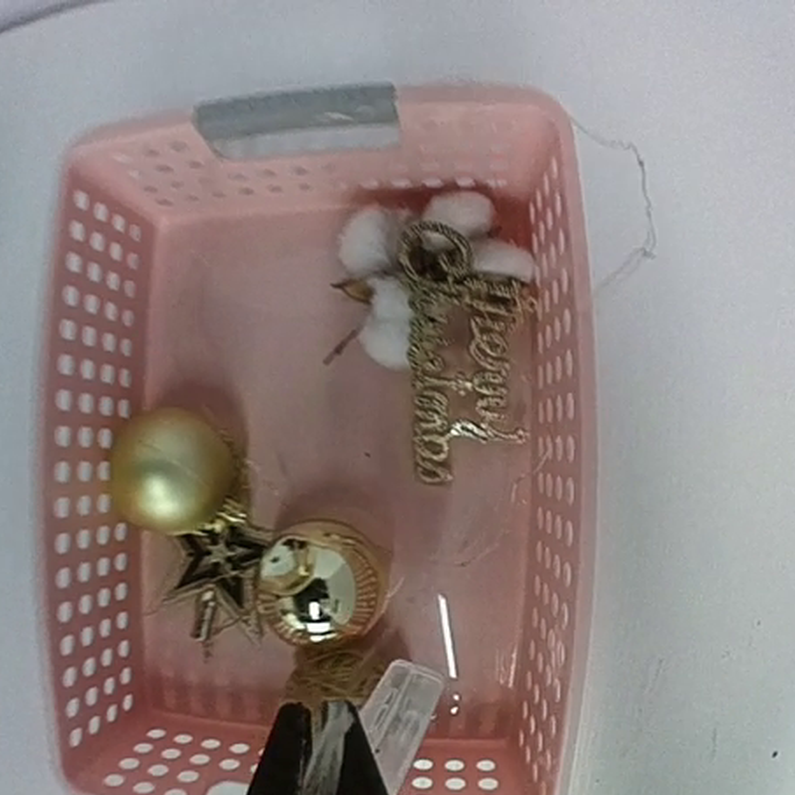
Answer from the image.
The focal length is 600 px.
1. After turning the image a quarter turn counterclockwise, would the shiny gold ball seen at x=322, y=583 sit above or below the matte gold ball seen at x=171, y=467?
above
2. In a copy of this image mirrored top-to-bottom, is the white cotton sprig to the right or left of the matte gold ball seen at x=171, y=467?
right
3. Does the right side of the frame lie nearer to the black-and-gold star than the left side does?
no
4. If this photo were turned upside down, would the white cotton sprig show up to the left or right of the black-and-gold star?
left
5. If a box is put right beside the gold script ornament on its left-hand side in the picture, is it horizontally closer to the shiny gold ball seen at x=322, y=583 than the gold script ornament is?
yes
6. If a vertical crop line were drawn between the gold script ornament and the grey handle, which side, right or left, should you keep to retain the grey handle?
left
